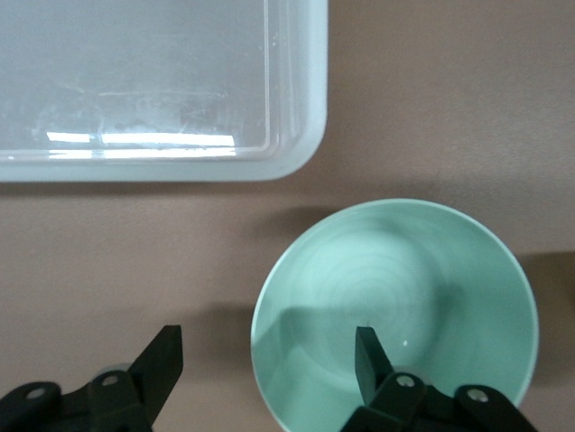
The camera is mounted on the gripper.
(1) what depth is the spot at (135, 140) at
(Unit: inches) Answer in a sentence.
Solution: The depth at the spot at (135, 140) is 7.0 inches.
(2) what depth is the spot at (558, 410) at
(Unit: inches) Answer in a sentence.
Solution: The depth at the spot at (558, 410) is 7.7 inches.
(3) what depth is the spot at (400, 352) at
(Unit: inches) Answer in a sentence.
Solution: The depth at the spot at (400, 352) is 7.4 inches.
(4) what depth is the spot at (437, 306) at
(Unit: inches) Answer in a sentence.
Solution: The depth at the spot at (437, 306) is 7.3 inches.
